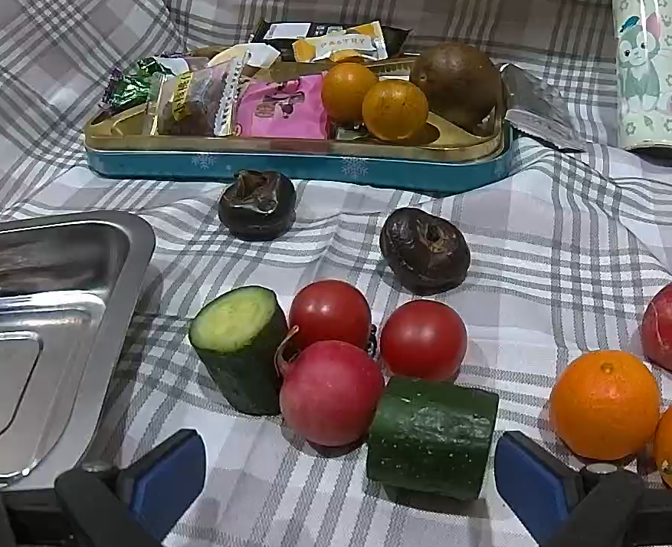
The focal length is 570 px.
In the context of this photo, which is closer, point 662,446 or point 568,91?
point 662,446

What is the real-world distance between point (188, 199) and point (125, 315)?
136 mm

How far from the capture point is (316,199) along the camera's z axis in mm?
337

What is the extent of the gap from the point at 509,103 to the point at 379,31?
0.155 metres

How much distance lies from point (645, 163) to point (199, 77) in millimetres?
320

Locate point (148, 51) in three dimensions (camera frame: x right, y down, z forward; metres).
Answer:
(-0.180, -0.213, 0.499)

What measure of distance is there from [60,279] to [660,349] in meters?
0.291

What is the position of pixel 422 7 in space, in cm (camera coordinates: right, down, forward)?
(7.8, -24.8, 48.8)

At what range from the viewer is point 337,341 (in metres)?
0.202

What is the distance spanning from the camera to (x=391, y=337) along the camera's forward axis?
21.5 cm

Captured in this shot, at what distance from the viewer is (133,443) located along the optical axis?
198 millimetres

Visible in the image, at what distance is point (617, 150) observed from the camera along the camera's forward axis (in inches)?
14.84

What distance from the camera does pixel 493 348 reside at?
235 millimetres

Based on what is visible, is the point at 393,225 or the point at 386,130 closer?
the point at 393,225

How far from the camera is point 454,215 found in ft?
0.994

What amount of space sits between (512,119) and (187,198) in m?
0.218

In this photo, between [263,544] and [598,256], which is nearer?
[263,544]

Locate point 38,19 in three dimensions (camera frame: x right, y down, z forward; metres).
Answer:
(-0.254, -0.218, 0.406)

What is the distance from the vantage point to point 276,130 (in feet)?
1.176

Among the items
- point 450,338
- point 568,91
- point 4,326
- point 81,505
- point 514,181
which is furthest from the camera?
point 568,91

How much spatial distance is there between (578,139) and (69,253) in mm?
337

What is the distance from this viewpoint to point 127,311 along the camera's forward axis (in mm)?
215

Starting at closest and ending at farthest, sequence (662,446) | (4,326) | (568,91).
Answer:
(662,446)
(4,326)
(568,91)
